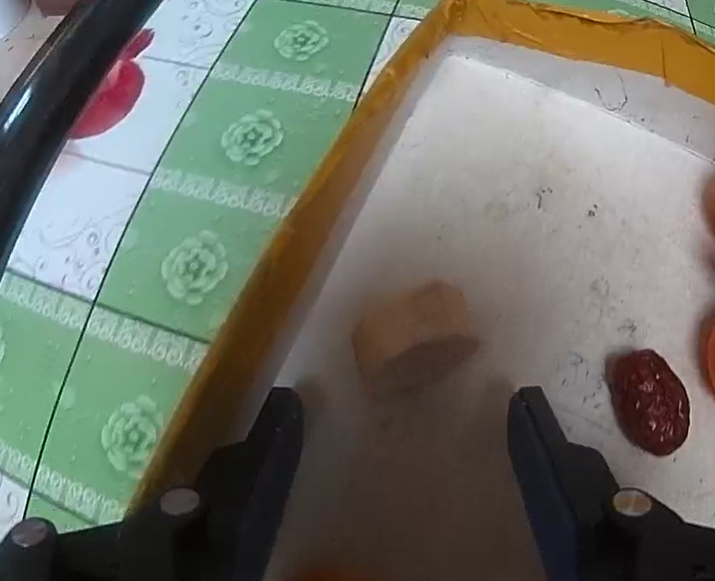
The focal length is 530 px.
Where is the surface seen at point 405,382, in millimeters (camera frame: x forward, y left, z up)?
(128, -12, -23)

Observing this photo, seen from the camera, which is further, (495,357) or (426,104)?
(426,104)

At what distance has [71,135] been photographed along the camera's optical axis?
0.551 ft

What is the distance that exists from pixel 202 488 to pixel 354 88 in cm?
14.0

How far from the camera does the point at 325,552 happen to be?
11.9cm

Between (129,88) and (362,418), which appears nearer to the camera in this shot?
(362,418)

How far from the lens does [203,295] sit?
5.81 inches

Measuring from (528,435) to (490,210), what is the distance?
2.95 inches

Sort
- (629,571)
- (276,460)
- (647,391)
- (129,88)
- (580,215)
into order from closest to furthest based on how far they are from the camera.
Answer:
(629,571)
(276,460)
(647,391)
(580,215)
(129,88)

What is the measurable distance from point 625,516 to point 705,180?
0.141 meters

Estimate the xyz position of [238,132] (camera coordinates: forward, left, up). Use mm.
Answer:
(168, 40, 52)

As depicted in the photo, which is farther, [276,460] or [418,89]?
[418,89]

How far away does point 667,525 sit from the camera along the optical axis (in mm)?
66

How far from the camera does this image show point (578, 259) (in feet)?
0.482

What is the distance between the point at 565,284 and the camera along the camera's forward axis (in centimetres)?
14.4

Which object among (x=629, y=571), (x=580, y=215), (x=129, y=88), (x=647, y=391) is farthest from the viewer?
(x=129, y=88)

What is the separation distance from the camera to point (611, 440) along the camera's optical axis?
127 millimetres

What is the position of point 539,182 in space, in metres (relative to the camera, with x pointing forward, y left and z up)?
(0.156, -0.057, 0.034)

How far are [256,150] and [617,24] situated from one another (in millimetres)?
123

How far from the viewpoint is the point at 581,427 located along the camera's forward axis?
5.09 inches

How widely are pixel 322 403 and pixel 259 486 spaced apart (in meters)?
0.046

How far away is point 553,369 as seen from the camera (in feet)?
0.444

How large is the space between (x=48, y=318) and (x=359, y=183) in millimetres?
106
